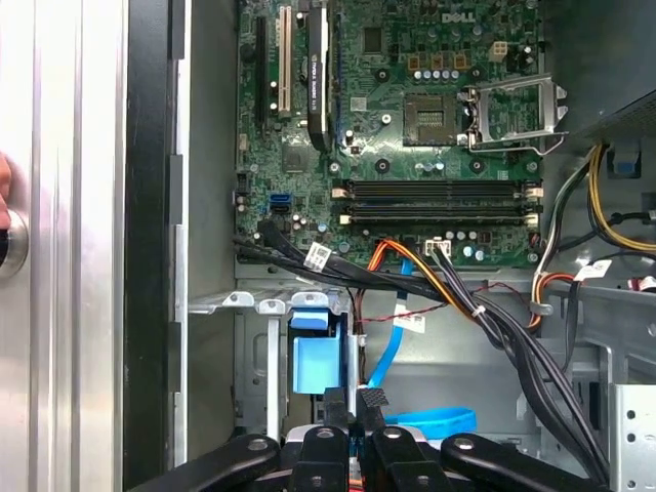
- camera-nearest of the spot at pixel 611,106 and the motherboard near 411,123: the spot at pixel 611,106
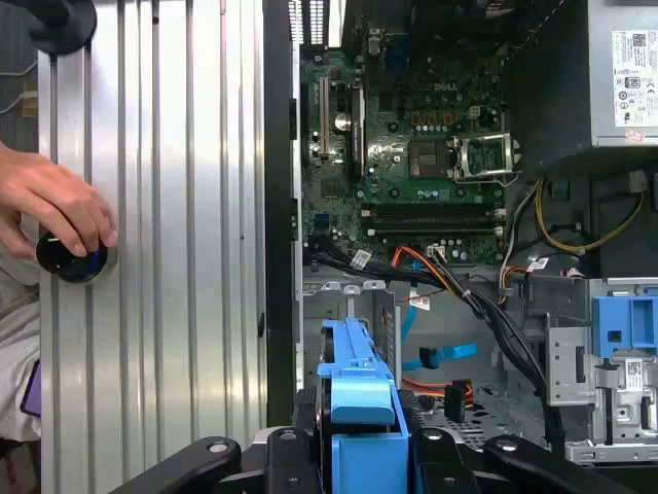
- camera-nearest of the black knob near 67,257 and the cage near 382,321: the cage
